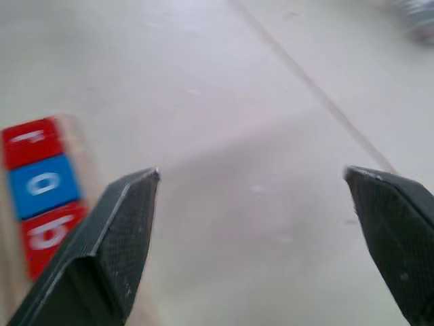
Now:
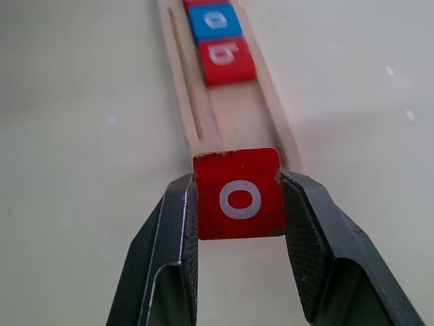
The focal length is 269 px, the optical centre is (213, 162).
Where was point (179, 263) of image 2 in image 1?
on the gripper
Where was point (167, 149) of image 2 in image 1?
out of view
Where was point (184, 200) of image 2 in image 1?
on the gripper
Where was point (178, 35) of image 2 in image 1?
out of view
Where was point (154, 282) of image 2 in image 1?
on the gripper
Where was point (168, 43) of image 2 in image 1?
out of view
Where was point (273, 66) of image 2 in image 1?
hidden
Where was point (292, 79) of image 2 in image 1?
hidden
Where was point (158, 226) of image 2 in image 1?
on the gripper
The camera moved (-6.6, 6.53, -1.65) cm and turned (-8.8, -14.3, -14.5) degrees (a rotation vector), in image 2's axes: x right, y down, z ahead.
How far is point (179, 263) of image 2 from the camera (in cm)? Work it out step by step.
Same point in image 1: it moves with the camera, so can't triangulate
Depth by eye ≈ 5.9 cm
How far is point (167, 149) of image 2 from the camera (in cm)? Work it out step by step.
Same point in image 1: out of view, so can't triangulate
Depth by eye ≈ 15.6 cm
